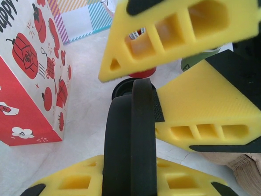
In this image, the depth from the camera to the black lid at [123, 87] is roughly 357 millimetres.
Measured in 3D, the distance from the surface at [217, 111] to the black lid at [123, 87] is 286 millimetres.
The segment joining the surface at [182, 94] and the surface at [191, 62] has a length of 339 millimetres.
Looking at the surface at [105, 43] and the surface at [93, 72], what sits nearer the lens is the surface at [93, 72].
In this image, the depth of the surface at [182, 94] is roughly 95 millimetres.
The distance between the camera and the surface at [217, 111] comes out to 77 millimetres.
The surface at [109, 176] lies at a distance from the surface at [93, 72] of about 422 millimetres.
